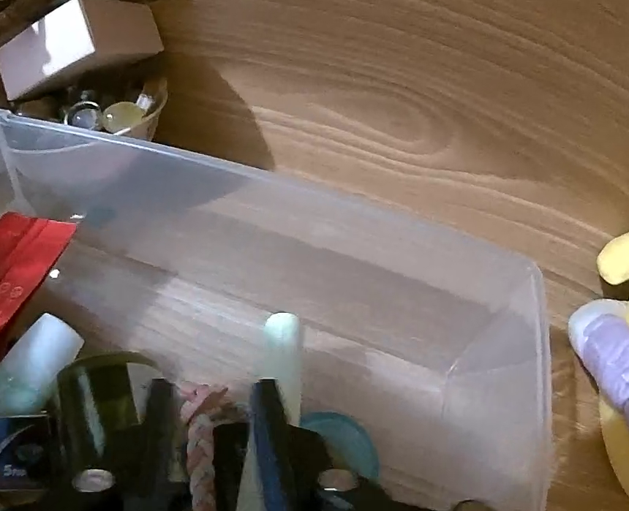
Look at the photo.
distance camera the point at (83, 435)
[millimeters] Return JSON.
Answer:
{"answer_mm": 113}
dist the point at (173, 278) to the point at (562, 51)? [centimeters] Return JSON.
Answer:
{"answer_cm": 23.3}
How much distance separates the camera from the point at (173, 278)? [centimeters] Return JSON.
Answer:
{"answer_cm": 21.5}
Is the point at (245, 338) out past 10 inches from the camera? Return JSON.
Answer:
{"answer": false}
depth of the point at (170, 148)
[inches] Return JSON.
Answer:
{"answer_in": 6.6}
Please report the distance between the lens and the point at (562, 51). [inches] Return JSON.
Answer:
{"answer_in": 7.4}
